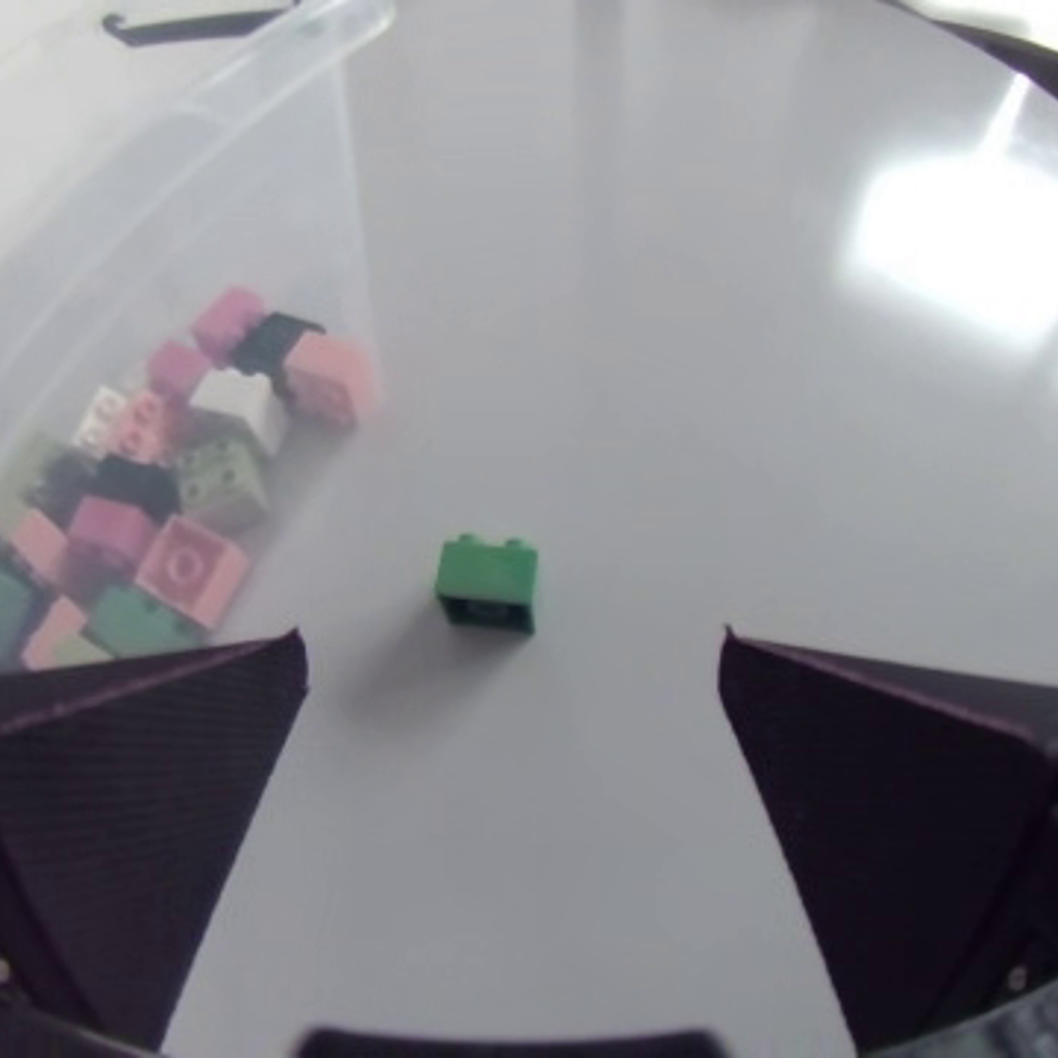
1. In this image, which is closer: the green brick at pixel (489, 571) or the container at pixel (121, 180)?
the container
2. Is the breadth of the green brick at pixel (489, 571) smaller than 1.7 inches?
yes
